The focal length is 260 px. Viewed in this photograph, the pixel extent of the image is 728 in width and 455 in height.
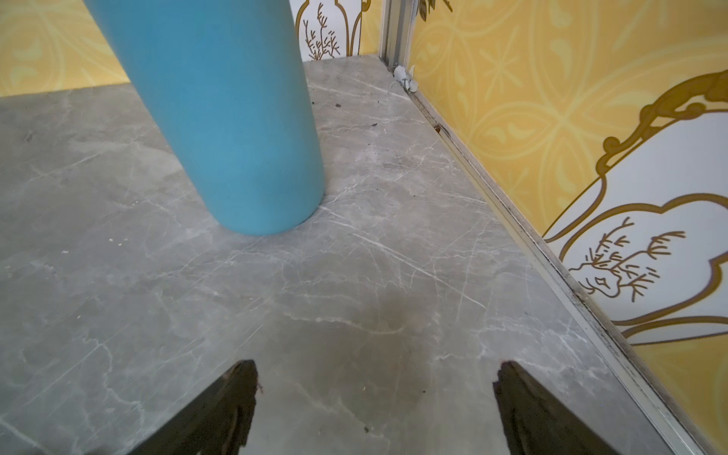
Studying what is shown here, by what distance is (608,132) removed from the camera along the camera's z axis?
8.29 inches

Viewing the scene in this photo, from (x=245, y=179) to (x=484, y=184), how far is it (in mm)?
280

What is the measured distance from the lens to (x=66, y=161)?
24.4cm

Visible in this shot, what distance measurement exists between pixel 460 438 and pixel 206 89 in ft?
0.749

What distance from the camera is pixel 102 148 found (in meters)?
0.258

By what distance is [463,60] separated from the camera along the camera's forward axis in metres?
0.333

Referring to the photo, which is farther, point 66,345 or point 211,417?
point 66,345

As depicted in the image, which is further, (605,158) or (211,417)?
(605,158)

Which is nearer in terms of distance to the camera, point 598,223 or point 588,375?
point 588,375

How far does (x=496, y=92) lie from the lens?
0.299m

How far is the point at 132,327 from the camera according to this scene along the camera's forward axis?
0.171 metres

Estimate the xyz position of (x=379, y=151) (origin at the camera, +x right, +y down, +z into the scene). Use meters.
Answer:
(0.014, -0.080, 0.285)

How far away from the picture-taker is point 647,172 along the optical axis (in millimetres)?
193

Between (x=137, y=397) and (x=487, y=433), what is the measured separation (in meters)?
0.210

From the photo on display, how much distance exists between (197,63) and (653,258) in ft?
1.076

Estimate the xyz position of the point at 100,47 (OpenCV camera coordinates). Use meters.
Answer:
(-0.327, -0.207, 0.313)

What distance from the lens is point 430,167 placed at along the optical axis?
28.0cm
